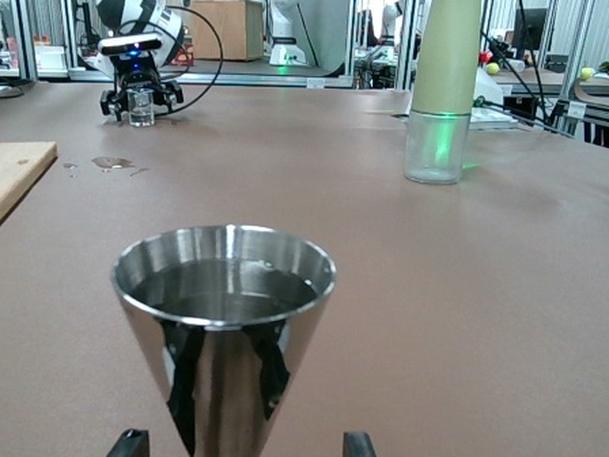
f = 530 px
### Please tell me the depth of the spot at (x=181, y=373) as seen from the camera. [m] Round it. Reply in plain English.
Relative to the camera, the spot at (x=181, y=373) sits at a depth of 0.10 meters.

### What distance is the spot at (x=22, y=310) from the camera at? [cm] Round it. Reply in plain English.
In camera coordinates, the spot at (x=22, y=310) has a depth of 31 centimeters.

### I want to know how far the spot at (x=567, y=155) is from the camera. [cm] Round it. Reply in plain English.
The camera is separated from the spot at (x=567, y=155) by 87 centimeters.

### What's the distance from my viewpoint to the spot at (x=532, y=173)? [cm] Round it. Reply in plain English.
Relative to the camera, the spot at (x=532, y=173) sits at a depth of 74 centimeters.

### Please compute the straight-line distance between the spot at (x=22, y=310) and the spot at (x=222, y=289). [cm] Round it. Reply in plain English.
The actual distance between the spot at (x=22, y=310) and the spot at (x=222, y=289) is close to 25 centimeters.

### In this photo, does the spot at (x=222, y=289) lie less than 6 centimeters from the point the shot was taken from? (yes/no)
no

